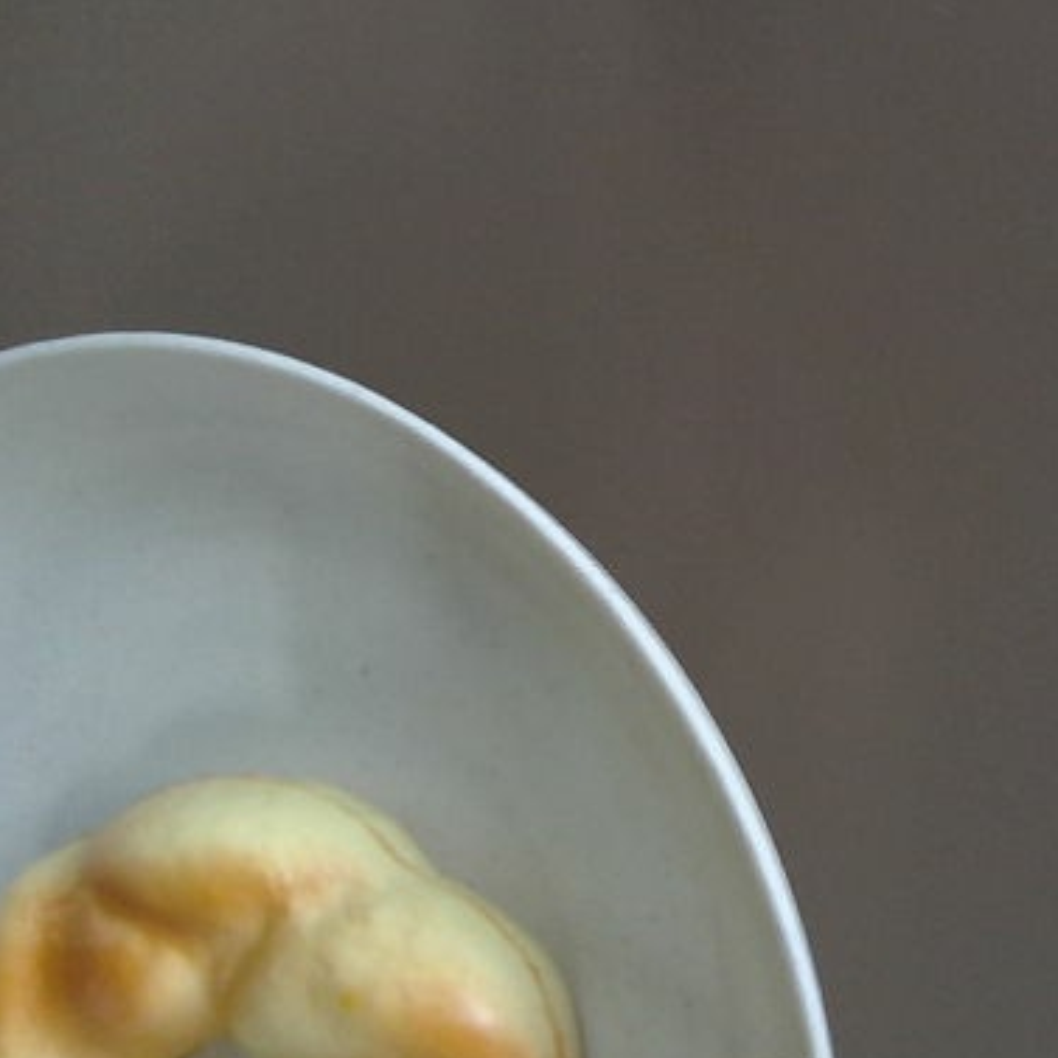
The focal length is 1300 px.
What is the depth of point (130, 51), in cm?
38.5
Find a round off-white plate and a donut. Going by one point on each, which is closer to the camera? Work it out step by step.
Round off-white plate: pixel (122, 565), depth ≈ 19.6 cm
Donut: pixel (256, 910), depth ≈ 17.2 cm
Comparison: 17.2 < 19.6
Answer: donut
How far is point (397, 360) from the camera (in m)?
0.353
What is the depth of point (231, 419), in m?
0.187
